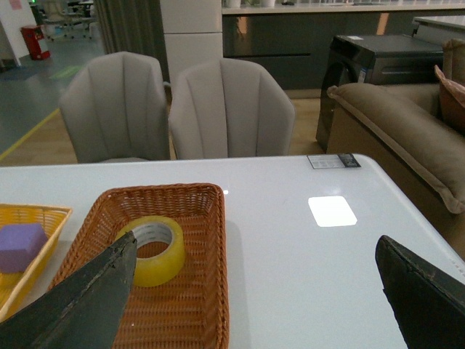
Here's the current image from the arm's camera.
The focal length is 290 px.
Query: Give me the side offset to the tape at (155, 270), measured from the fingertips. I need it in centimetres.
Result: Left: 13.0cm.
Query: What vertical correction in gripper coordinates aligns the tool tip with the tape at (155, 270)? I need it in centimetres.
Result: Down: 28.5cm.
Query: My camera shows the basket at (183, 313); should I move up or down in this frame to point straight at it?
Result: Down.
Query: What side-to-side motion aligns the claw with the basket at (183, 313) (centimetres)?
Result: Left: 8.2cm.
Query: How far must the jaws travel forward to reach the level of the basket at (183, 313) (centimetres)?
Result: About 19.4cm.
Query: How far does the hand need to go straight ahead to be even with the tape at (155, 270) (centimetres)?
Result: About 24.4cm.
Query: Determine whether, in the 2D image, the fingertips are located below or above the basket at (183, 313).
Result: Above.
